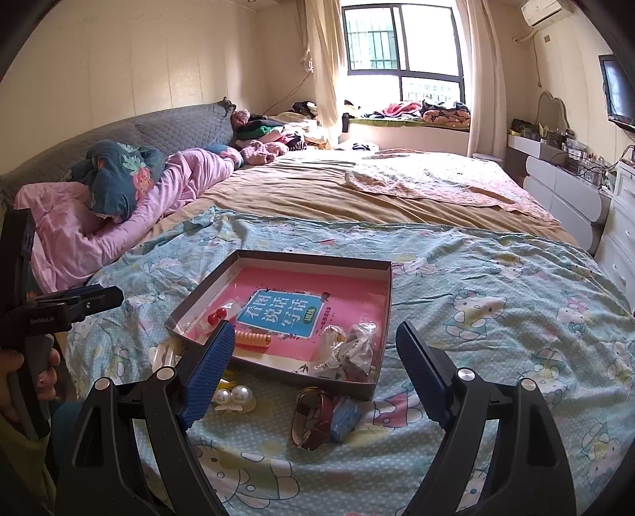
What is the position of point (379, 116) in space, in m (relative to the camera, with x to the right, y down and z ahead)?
(0.764, -1.727, 2.459)

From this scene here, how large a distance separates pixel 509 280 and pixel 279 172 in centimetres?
118.4

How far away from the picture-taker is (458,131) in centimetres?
206.5

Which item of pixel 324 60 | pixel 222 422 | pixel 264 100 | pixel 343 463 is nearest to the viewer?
pixel 343 463

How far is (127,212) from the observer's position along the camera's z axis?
60.6 cm

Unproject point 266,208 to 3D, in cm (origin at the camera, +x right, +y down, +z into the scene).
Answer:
(-15.9, -17.4, 77.5)

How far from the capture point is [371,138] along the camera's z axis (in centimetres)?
253.4

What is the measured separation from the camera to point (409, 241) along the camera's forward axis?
49.8 cm

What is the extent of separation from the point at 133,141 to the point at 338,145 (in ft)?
6.72

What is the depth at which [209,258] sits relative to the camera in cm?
53.3

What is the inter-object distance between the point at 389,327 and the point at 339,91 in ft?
9.08

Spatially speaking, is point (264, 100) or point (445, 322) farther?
point (264, 100)

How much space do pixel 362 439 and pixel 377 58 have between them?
12.419 feet

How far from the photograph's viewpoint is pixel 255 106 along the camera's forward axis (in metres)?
2.41

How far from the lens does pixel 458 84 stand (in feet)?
7.09

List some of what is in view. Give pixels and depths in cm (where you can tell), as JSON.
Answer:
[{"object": "orange spiral hair tie", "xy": [253, 339]}, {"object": "shallow dark box", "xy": [381, 289], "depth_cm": 38.4}, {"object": "pearl clip", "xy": [234, 397], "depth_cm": 22.2}]

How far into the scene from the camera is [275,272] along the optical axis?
458 millimetres

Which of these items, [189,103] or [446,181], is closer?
[446,181]
